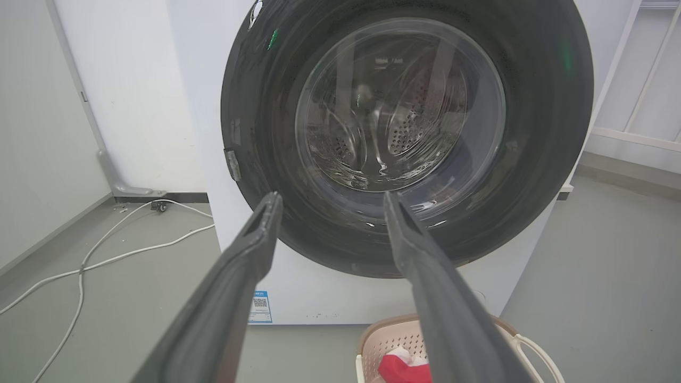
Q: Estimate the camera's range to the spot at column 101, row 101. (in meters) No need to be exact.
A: 0.91 m
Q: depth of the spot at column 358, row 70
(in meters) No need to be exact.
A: 0.38 m
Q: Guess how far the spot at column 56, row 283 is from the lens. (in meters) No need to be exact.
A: 0.75 m
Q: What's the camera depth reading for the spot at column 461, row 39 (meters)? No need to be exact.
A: 0.32 m
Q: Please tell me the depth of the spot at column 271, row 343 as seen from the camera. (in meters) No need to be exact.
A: 0.60 m
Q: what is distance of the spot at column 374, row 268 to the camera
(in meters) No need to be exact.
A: 0.47 m
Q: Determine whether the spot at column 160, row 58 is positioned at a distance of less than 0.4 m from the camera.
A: no
